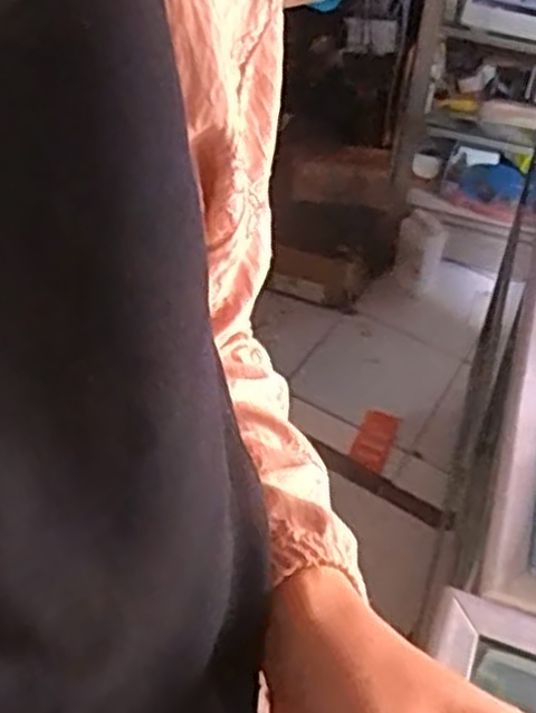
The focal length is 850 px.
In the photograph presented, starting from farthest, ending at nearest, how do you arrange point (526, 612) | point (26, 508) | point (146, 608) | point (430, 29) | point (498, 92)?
point (498, 92) → point (430, 29) → point (526, 612) → point (146, 608) → point (26, 508)

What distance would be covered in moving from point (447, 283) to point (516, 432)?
63.21 inches

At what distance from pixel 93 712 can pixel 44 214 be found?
0.506 ft

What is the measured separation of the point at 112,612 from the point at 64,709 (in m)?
0.033

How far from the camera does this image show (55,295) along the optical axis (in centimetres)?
17.7

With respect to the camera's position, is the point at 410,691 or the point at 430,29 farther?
the point at 430,29

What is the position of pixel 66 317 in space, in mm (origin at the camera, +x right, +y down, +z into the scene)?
(-42, -8, 181)

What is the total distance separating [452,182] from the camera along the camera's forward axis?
2.202 meters

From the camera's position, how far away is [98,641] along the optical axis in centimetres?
23.4

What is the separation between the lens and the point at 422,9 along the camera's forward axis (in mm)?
1643

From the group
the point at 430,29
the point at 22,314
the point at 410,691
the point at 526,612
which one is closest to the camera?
the point at 22,314

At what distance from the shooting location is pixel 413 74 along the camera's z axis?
1.750m

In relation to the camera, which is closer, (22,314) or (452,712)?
(22,314)

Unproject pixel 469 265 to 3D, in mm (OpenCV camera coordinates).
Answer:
(530, -241, 2183)

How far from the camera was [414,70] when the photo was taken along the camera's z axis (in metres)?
1.747

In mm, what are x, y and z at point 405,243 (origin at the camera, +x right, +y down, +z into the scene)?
(339, -278, 2049)

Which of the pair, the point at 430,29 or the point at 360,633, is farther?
the point at 430,29

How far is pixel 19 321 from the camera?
0.177m

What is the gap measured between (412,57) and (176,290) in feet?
5.531

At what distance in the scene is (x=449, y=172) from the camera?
7.136 ft

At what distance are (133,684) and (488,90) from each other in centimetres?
199.1

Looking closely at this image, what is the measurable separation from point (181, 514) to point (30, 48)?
0.411 ft

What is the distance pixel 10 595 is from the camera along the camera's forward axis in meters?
0.208
